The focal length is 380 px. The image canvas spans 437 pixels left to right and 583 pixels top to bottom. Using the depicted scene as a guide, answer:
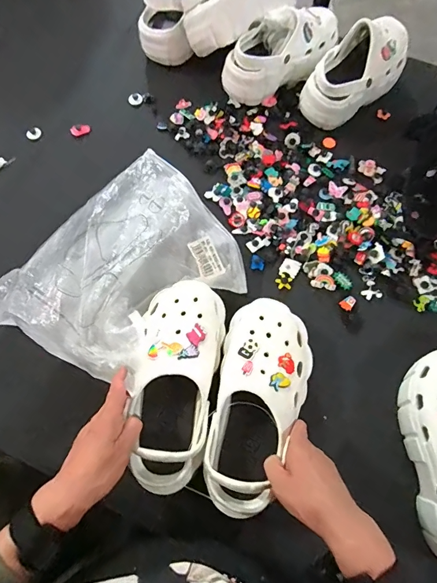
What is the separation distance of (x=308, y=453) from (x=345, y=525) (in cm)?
7.6

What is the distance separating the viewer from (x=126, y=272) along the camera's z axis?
0.541 m

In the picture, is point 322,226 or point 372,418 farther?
point 322,226

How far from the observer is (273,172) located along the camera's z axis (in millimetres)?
667

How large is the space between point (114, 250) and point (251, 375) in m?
0.280

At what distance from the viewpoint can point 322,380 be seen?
546mm

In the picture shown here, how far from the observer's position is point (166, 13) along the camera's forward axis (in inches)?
27.92

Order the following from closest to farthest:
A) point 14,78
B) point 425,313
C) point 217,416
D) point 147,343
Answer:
1. point 217,416
2. point 147,343
3. point 425,313
4. point 14,78

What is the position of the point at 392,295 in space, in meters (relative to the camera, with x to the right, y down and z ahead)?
(0.273, 0.007, 0.594)

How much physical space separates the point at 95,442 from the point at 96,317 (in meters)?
0.173

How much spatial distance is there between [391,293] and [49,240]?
1.777 ft

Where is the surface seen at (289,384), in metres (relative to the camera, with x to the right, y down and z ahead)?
(0.089, 0.116, 0.474)

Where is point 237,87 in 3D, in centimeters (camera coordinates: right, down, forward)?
(3.5, -37.6, 69.8)

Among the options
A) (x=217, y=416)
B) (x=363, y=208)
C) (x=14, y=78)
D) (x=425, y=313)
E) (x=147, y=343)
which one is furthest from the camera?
(x=14, y=78)

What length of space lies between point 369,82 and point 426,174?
0.621 ft

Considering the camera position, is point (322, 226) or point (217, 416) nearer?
point (217, 416)

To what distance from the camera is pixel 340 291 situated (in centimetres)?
59.2

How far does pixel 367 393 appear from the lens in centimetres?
53.9

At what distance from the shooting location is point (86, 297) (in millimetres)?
526

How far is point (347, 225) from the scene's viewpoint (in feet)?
2.074

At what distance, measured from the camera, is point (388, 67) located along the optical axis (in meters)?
0.688

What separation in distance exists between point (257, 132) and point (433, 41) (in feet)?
6.371
